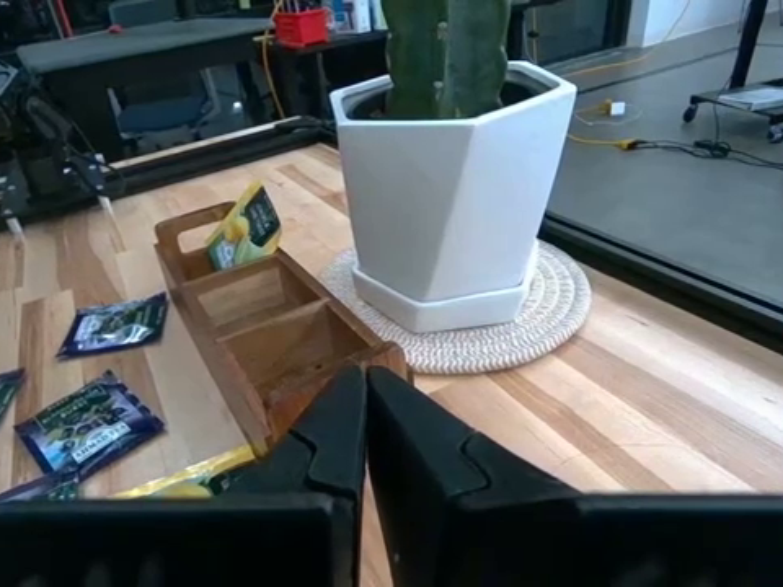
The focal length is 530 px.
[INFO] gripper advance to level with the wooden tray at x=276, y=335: 18 cm.
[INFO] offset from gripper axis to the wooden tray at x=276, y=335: Left: 4 cm, down: 7 cm.
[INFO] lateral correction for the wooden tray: Left.
